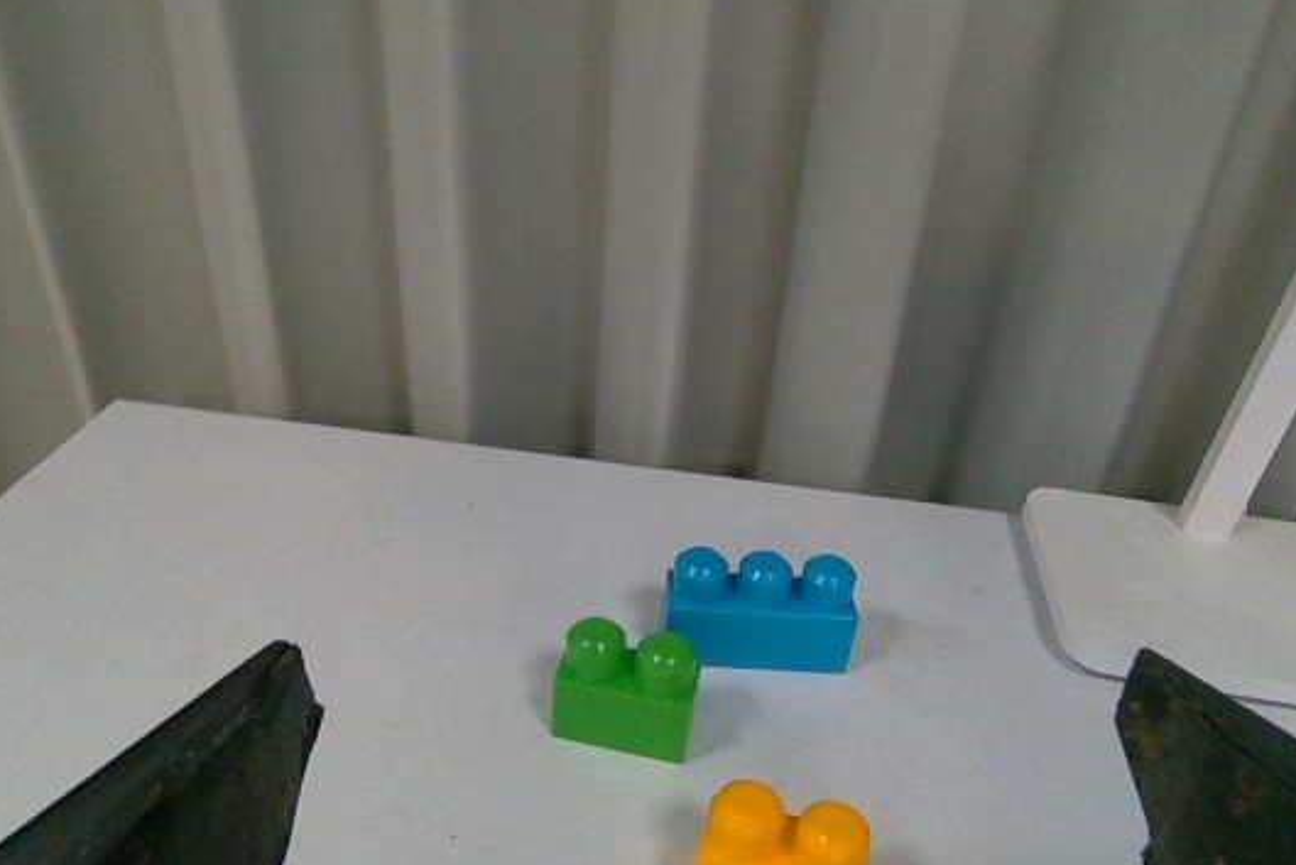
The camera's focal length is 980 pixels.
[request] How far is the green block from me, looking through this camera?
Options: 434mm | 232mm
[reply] 434mm
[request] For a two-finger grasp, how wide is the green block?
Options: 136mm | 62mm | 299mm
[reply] 62mm
